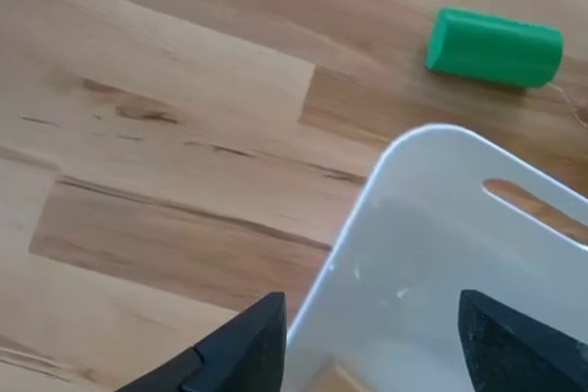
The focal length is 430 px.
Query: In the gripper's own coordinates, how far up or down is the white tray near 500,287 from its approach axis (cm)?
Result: 5.0 centimetres down
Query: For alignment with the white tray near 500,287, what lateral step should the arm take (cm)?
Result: 7.6 centimetres to the right
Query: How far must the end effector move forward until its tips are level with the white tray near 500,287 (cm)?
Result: 10.6 centimetres
